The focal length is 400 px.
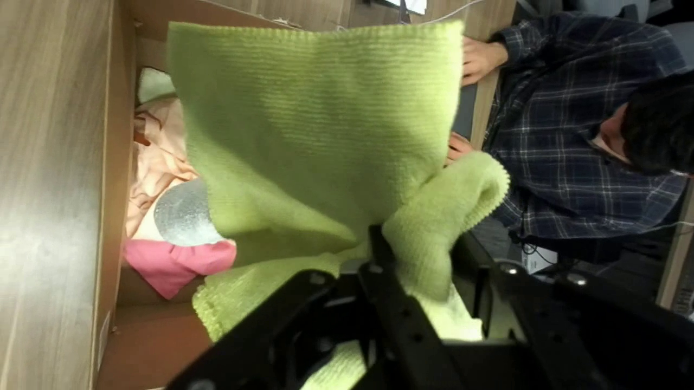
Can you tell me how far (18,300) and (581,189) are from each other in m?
1.123

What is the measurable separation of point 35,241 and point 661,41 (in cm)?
121.8

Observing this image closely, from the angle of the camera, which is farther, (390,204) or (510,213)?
(510,213)

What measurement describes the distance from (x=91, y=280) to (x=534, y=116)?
1.007 meters

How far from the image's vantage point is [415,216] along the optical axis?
0.478ft

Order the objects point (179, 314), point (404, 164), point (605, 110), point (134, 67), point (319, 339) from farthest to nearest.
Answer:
point (605, 110) > point (179, 314) > point (134, 67) > point (404, 164) > point (319, 339)

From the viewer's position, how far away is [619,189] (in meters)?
0.897

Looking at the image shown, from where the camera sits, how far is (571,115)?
929mm

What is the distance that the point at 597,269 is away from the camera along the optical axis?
2123mm

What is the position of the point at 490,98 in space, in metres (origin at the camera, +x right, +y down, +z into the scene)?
(0.370, -0.257, 1.038)

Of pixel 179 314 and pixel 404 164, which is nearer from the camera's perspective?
pixel 404 164

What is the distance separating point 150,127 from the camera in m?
0.613

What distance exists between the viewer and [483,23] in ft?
3.290

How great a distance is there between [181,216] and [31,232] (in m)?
0.217

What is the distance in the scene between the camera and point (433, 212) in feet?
0.471

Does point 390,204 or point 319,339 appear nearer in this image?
point 319,339

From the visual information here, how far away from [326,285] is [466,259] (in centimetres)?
5.9

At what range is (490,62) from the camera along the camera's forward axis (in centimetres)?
94.9

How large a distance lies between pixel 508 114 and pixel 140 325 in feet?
3.145

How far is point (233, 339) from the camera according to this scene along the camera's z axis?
0.308ft

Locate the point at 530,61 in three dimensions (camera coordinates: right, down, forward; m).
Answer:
(0.466, -0.349, 1.019)

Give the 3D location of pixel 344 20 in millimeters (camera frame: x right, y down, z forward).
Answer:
(-8, -360, 807)

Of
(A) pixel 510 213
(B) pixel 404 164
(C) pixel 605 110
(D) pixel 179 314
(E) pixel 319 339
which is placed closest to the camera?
(E) pixel 319 339
